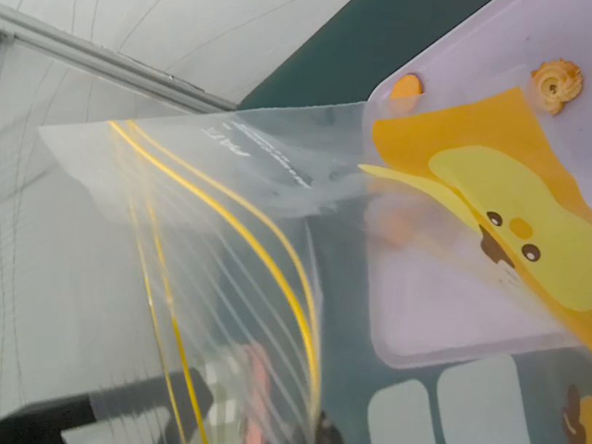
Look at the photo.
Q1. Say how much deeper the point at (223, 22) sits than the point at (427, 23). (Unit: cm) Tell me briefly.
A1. 21 cm more distance.

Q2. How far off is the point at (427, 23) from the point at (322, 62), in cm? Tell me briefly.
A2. My estimate is 18 cm.

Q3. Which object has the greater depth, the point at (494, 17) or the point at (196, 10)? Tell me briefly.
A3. The more distant is the point at (196, 10).

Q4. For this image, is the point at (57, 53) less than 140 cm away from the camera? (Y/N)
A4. Y

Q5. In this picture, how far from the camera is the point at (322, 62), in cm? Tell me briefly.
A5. Depth: 65 cm.

